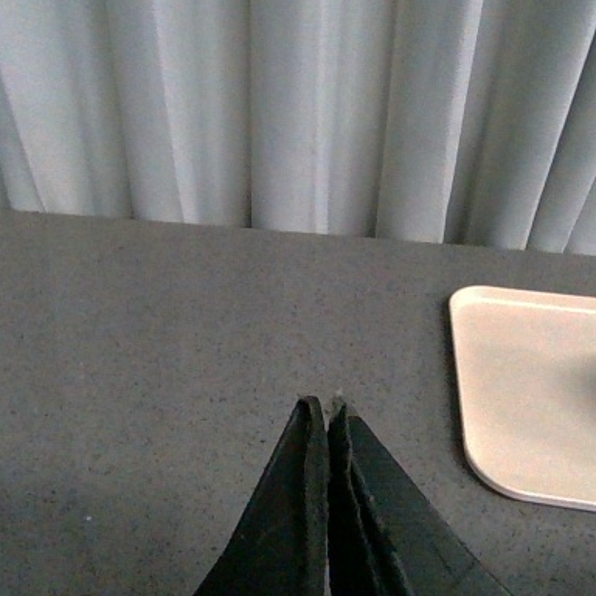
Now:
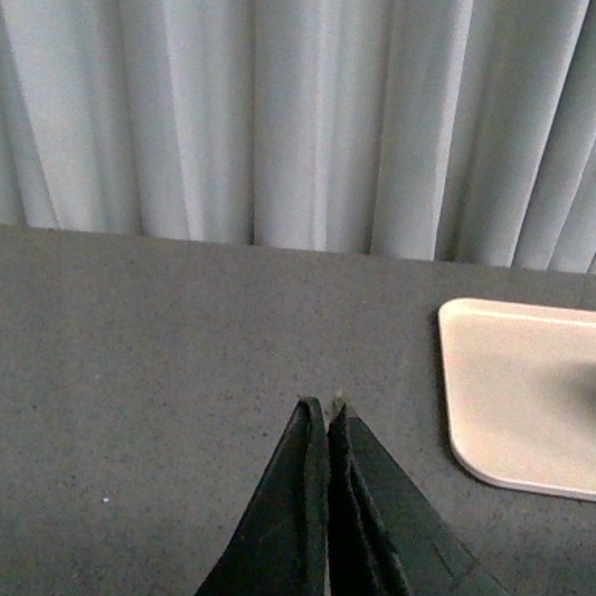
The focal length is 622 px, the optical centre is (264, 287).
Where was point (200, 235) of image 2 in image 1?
[194, 217]
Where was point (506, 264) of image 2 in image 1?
[520, 247]
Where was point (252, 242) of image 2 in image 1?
[249, 225]
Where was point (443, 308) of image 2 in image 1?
[454, 296]
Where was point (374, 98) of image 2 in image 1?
[380, 70]
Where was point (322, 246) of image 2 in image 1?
[323, 228]
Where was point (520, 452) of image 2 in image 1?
[540, 459]
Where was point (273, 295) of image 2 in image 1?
[272, 284]
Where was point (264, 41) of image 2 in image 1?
[260, 8]
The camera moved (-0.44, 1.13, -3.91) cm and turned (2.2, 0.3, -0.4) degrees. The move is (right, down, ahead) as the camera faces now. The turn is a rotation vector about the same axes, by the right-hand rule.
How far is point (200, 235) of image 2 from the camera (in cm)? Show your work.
In image 1: (194, 217)
Lens distortion: small
Without the rotation = (194, 217) rotated by (-2.2, -0.3, 0.4) degrees = (191, 241)
Disparity in x = 191 - 200 = -9 px, too small to triangulate
Depth: about 73.2 cm
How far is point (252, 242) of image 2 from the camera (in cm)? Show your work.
In image 1: (249, 225)
Lens distortion: small
Without the rotation = (249, 225) rotated by (-2.2, -0.3, 0.4) degrees = (246, 249)
Disparity in y = 249 - 242 = 7 px, too small to triangulate
Depth: about 74.1 cm
